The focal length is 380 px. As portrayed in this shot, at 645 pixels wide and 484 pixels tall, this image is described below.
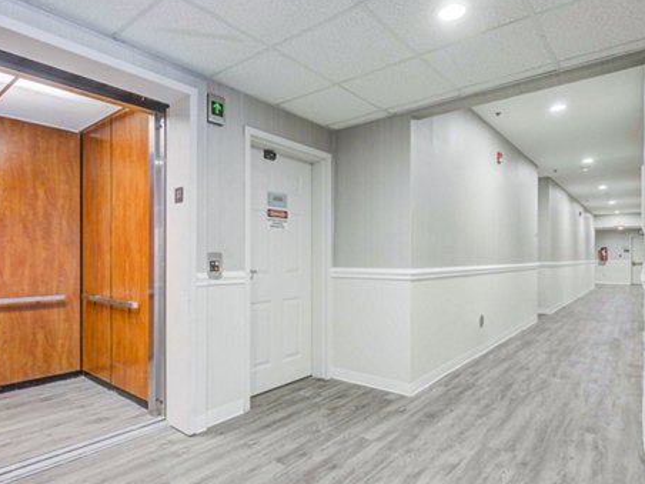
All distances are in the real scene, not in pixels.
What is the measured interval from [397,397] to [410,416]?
41 centimetres

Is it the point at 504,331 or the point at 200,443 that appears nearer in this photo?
the point at 200,443

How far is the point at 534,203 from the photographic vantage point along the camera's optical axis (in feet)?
24.0

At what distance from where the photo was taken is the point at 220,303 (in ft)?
9.94

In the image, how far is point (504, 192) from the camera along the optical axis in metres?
5.90

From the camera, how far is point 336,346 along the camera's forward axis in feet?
13.4

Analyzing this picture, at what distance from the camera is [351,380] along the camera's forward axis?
155 inches

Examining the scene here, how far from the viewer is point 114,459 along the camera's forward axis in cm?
244

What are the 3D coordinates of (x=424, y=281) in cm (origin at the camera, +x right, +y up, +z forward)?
(102, -41, 381)

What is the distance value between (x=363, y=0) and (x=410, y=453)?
2.76 metres

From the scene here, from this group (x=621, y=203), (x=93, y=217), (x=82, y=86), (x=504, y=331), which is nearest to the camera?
(x=82, y=86)

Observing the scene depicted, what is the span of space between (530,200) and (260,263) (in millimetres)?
5625

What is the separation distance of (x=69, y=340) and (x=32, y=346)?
326 mm

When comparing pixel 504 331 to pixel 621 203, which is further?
pixel 621 203

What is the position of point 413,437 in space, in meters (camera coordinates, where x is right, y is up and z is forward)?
(0.66, -1.43, 2.73)

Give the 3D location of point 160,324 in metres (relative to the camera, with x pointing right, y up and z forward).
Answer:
(-1.31, -0.67, 3.07)

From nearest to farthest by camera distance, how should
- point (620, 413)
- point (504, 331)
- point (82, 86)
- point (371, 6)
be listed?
point (371, 6), point (82, 86), point (620, 413), point (504, 331)

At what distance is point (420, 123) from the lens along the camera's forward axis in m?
3.82

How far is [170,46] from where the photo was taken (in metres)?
2.56

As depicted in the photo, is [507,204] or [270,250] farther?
[507,204]

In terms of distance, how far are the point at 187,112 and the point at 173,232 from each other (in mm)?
912

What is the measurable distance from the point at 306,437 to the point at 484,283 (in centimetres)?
343

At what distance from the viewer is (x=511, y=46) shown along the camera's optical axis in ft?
8.35
